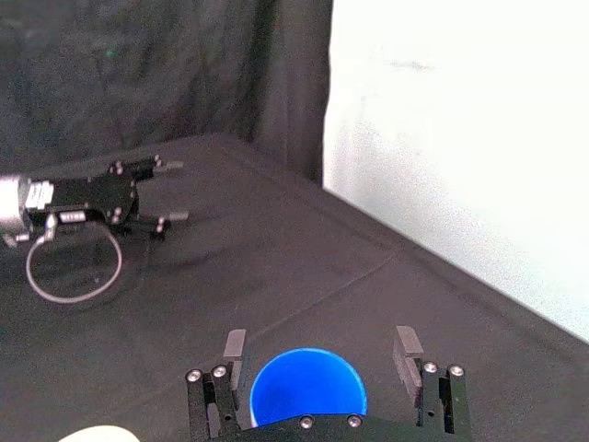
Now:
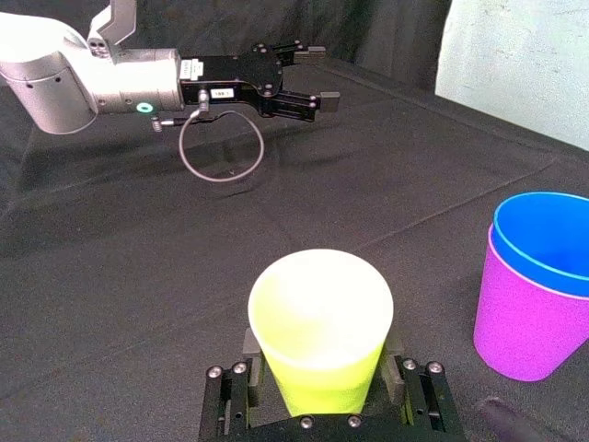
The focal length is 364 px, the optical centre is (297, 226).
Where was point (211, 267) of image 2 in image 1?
[46, 402]
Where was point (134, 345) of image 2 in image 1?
out of view
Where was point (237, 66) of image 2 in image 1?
[89, 190]
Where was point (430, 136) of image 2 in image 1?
[294, 231]
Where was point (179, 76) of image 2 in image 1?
[25, 203]
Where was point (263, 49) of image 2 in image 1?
[120, 169]
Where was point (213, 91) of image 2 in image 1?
[62, 214]
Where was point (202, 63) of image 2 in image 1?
[52, 188]
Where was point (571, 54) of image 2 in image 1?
[427, 143]
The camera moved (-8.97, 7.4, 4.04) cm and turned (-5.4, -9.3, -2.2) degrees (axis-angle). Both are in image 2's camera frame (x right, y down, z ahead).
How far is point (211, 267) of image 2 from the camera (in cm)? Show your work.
Same point in image 1: (46, 402)
Lens distortion: small
Without the rotation = (46, 402) rotated by (5.4, 9.3, 2.2) degrees = (127, 341)
Disparity in x = 127 - 211 = -84 px
Pixels from centre = 127 - 297 = -170 px
Depth = (focal length · move right - pixels from centre · move ahead) / disparity = (364 · (-8.97) - (-170) · 4.04) / (-84) = (-3265.08 - (-686.8)) / (-84) = -2578.28 / (-84) = 30.7 cm
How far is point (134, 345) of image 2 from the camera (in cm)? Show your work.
Same point in image 1: out of view, so can't triangulate
Estimated depth ≈ 24.2 cm
